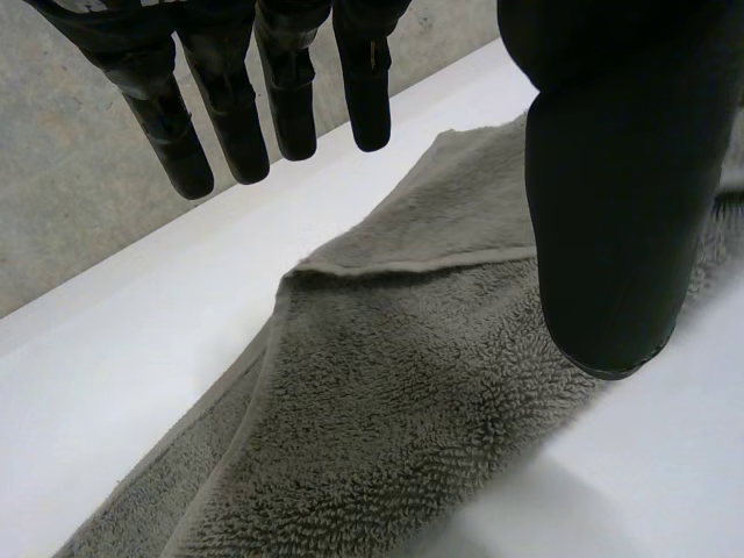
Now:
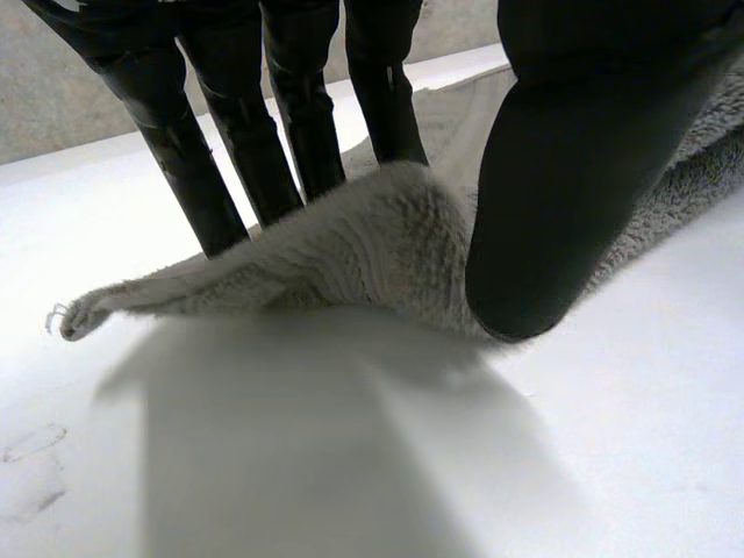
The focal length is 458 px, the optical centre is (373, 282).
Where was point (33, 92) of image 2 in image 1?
[91, 199]
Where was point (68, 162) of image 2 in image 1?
[145, 257]
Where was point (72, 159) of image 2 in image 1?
[148, 253]
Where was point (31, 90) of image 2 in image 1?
[90, 197]
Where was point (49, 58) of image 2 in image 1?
[100, 164]
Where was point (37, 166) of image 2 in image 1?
[116, 269]
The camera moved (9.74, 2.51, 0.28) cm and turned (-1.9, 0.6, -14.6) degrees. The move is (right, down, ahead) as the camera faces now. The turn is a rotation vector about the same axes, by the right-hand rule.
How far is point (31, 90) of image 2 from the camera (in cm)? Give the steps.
In image 1: (90, 197)
Lens distortion: small
Without the rotation = (90, 197) rotated by (1.9, -0.6, 14.6) degrees = (114, 110)
Disparity in x = 114 - 31 = 83 px
Pixels from centre = 114 - 373 = -259 px
Depth = (focal length * move right - pixels from centre * move ahead) / disparity = (458 * 9.74 - (-259) * 0.28) / 83 = (4460.92 - (-72.52)) / 83 = 4533.44 / 83 = 54.6 cm
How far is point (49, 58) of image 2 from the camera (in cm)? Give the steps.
In image 1: (100, 164)
Lens distortion: small
Without the rotation = (100, 164) rotated by (1.9, -0.6, 14.6) degrees = (132, 80)
Disparity in x = 132 - 49 = 83 px
Pixels from centre = 132 - 373 = -241 px
Depth = (focal length * move right - pixels from centre * move ahead) / disparity = (458 * 9.74 - (-241) * 0.28) / 83 = (4460.92 - (-67.48)) / 83 = 4528.4 / 83 = 54.6 cm
